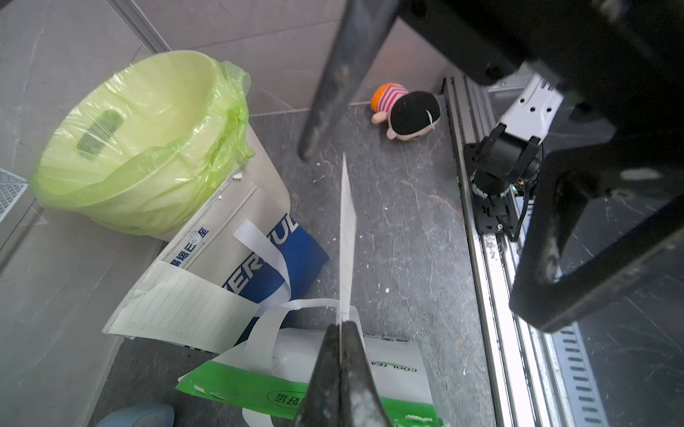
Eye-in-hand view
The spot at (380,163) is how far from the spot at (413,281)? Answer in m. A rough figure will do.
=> 0.26 m
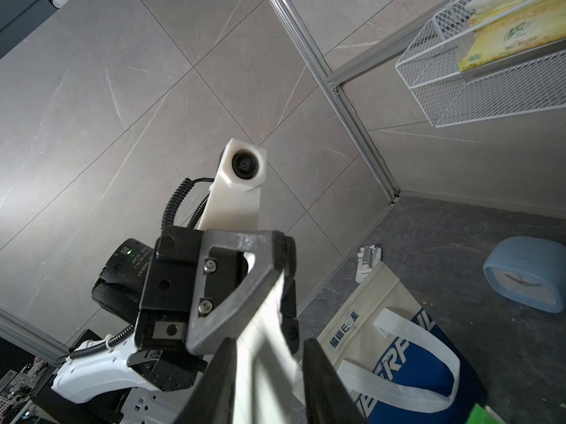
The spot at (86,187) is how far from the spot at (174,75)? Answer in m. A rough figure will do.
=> 0.34 m
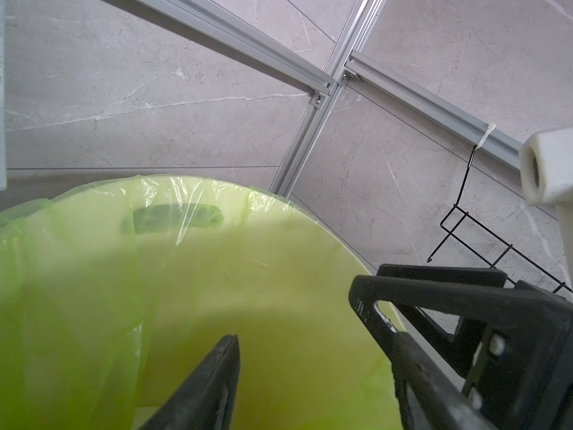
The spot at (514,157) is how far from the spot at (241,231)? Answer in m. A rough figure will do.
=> 0.39 m
